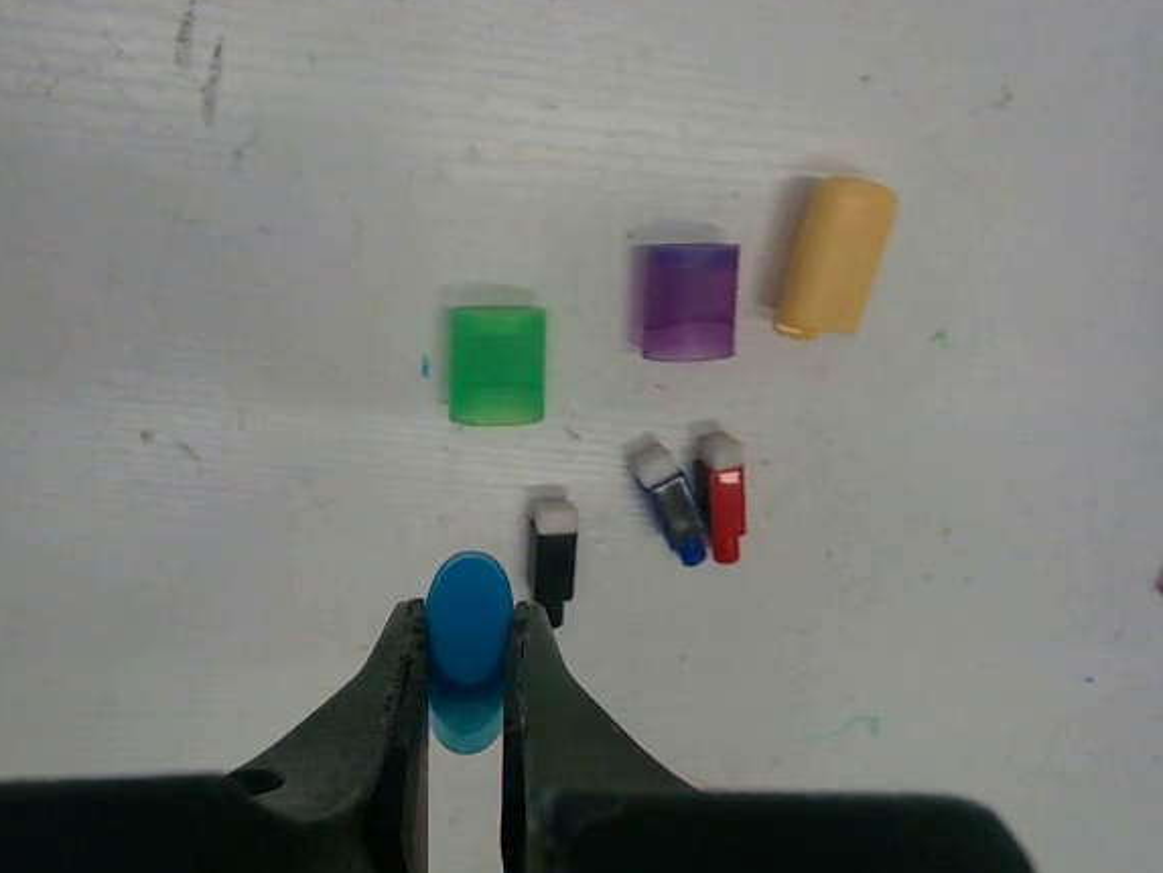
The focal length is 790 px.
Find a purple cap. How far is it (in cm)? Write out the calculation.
Location: (687, 277)
Edge pixels: (687, 244), (687, 360)
Size in the image = 360 - 244 = 116 px
Physical size ≈ 3.1 cm
Depth = focal length × physical size / size in the image = 790 × 3.1 / 116 = 21.1 cm
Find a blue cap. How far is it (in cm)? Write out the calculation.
Location: (469, 595)
Edge pixels: (469, 553), (469, 689)
Size in the image = 689 - 553 = 136 px
Physical size ≈ 2.4 cm
Depth = focal length × physical size / size in the image = 790 × 2.4 / 136 = 13.9 cm
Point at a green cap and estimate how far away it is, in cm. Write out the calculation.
Location: (498, 342)
Edge pixels: (497, 307), (497, 425)
Size in the image = 425 - 307 = 118 px
Physical size ≈ 3.1 cm
Depth = focal length × physical size / size in the image = 790 × 3.1 / 118 = 20.8 cm
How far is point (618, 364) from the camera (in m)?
0.230
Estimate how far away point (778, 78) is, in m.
0.208
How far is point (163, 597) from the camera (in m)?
0.232
